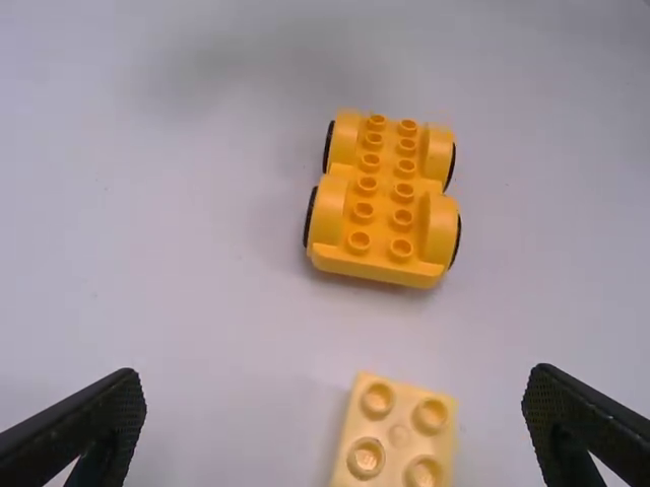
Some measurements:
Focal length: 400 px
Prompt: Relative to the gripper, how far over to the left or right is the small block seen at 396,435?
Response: 2 centimetres right, approximately.

